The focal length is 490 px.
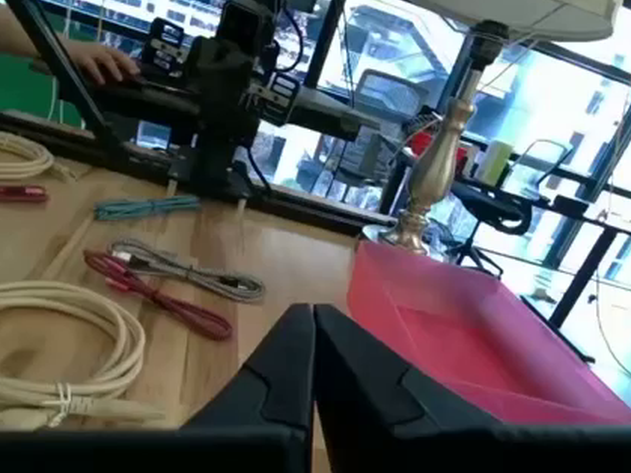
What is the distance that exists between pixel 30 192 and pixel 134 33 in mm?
3146

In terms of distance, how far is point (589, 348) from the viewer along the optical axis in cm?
310.4

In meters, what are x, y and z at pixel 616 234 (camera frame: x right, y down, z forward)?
(1.684, -0.012, 2.882)

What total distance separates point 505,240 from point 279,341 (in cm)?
416.9

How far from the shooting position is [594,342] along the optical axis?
3.226m

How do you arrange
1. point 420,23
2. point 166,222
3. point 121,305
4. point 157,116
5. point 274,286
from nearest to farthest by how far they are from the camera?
1. point 121,305
2. point 274,286
3. point 166,222
4. point 157,116
5. point 420,23

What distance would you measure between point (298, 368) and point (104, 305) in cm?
33.7

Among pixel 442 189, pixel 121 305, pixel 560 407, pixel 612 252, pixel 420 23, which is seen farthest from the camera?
pixel 612 252

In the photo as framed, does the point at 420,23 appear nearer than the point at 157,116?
No

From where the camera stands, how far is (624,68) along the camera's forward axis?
3799 mm

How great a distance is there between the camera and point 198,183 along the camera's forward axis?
716 millimetres

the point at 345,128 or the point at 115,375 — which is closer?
the point at 115,375

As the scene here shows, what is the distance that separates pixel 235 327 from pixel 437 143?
400 millimetres

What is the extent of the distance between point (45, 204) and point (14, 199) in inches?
1.32

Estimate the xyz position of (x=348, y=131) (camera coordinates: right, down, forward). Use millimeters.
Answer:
(75, -244, 1150)

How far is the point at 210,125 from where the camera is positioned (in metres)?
0.709

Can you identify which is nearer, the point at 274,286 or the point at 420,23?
the point at 274,286

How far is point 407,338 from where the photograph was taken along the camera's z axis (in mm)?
399

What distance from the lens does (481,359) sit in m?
0.551

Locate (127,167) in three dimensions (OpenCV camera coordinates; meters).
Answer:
(-0.281, -0.102, 0.704)

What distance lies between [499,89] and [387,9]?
1.039 m

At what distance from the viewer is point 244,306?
477mm

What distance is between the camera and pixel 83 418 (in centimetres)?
28.3
